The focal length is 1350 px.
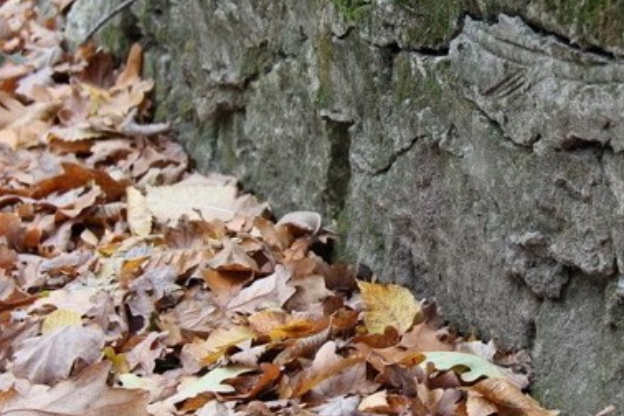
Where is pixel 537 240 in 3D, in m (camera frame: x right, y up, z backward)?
(0.49, -0.07, -2.88)

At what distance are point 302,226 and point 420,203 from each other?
2.03 ft

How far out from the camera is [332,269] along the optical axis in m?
3.70

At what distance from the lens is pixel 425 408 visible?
2845 millimetres

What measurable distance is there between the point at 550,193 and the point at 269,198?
1640 mm

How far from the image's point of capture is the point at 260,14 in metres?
4.25

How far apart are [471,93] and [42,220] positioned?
1.81 m

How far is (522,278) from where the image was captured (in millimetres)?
2987

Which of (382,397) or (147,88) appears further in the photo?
(147,88)

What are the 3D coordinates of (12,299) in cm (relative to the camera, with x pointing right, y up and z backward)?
(-82, -25, -384)

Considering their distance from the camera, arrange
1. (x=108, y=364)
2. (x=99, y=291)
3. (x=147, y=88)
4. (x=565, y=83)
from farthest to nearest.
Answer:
(x=147, y=88) → (x=99, y=291) → (x=108, y=364) → (x=565, y=83)

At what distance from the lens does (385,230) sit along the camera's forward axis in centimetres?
362

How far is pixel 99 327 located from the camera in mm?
3544

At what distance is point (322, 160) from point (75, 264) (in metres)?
0.81

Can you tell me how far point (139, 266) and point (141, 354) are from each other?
0.53 m

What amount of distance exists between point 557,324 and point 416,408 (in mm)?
361

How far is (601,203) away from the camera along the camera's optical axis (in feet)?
8.70

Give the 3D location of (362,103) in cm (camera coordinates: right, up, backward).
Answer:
(14, 28, -365)

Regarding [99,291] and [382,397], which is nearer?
[382,397]

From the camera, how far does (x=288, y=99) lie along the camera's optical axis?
414 centimetres

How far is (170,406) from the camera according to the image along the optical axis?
3098 mm

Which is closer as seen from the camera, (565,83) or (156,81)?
(565,83)

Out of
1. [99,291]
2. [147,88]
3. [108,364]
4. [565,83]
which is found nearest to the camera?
[565,83]
